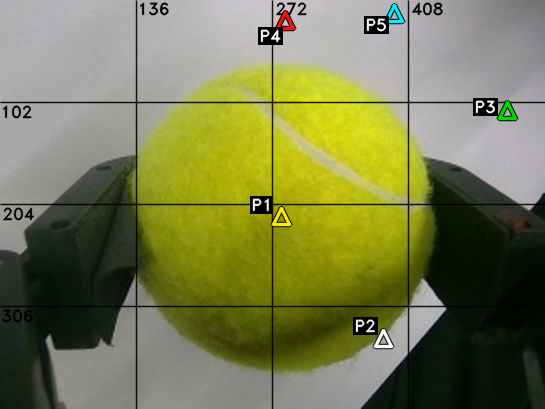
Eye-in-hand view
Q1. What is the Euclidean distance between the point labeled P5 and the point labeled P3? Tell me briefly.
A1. Somewhere around 8.1 centimeters.

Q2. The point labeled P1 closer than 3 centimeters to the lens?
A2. nope

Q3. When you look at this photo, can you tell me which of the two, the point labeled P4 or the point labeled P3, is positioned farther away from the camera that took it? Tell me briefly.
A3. I think the point labeled P3.

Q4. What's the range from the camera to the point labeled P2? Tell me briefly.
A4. Somewhere near 19.9 centimeters.

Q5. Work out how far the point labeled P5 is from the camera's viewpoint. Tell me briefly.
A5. 19.1 centimeters, roughly.

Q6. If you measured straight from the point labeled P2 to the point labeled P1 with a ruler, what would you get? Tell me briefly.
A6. It comes to 15.6 centimeters.

